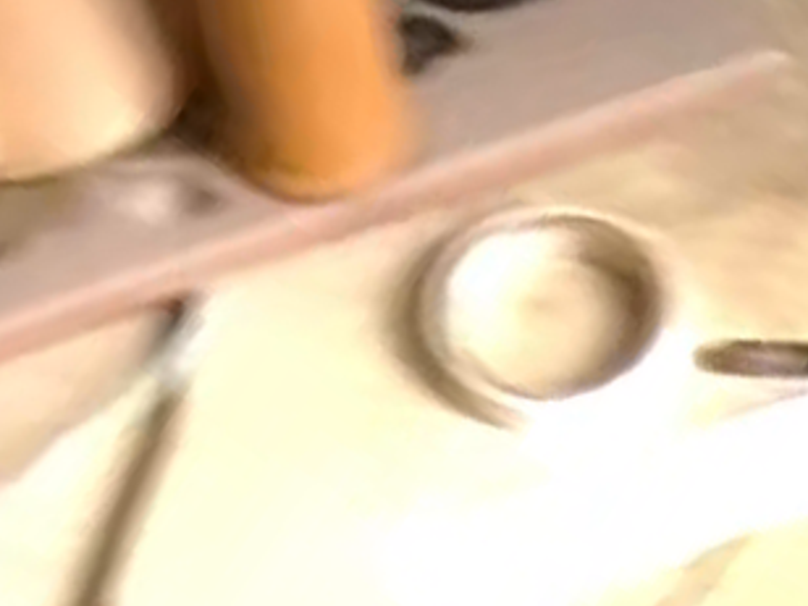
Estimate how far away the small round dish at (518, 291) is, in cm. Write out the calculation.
Edges: (403, 314), (679, 314)
Physical size ~ 9.9 cm
Apparent size = 679 - 403 = 276 px
Focal length ~ 1940 px
Distance from the camera = focal length * physical size / apparent size = 1940 * 9.9 / 276 = 69.6 cm
